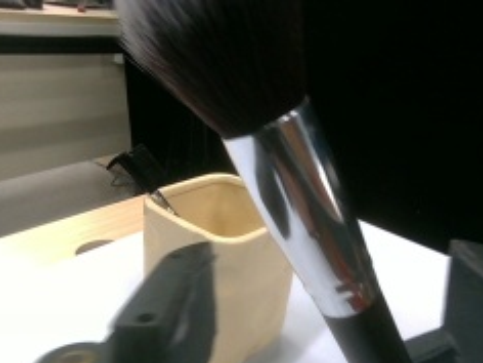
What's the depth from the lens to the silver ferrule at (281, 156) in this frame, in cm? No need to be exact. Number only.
9
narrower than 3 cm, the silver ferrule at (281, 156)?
yes
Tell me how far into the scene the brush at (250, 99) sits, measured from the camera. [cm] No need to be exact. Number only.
8
